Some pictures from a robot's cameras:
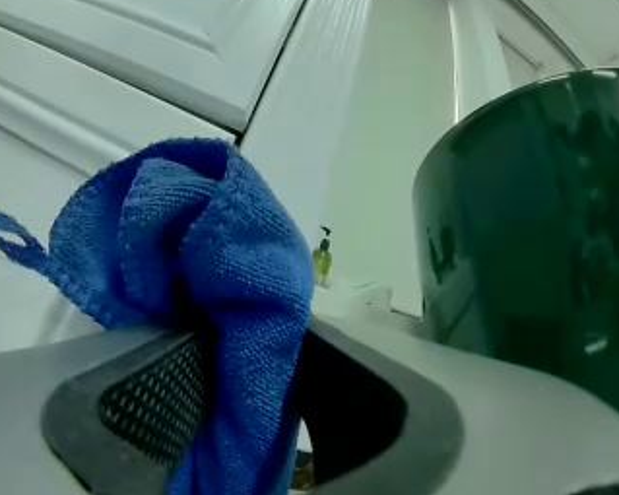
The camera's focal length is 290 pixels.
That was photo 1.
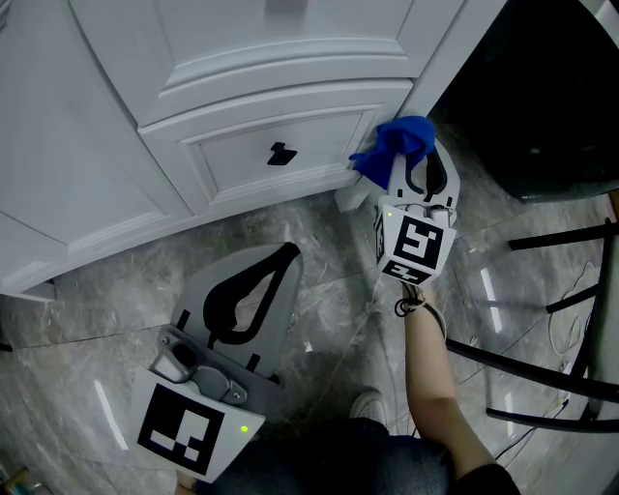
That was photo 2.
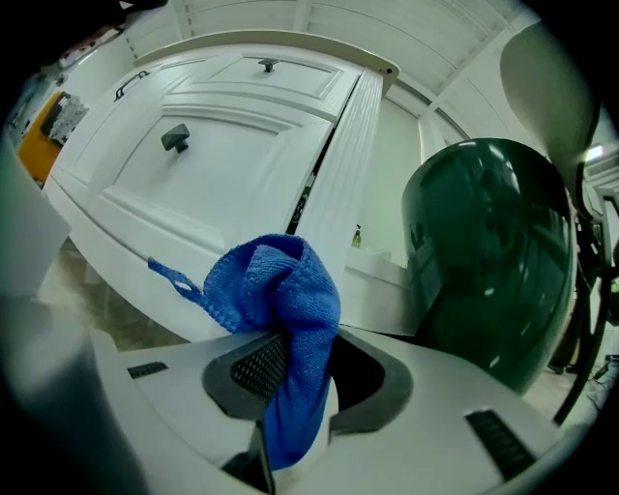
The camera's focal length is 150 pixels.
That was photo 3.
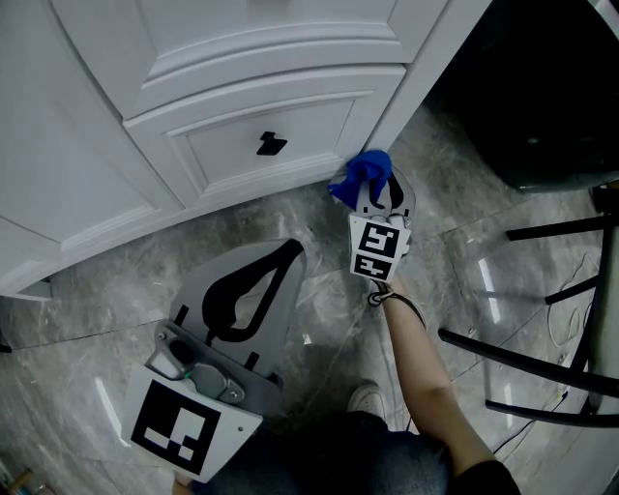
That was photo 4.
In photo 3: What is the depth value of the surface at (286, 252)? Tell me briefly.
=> About 10.0 cm from the camera.
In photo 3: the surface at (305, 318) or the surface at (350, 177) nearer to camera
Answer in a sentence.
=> The surface at (305, 318) is in front.
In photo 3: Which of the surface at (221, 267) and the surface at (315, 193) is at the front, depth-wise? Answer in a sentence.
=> The surface at (221, 267) is closest.
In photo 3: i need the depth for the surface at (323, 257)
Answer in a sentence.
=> It's about 11.8 cm away.
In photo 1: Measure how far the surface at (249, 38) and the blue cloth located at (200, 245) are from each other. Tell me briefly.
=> Best guess: 13.6 cm.
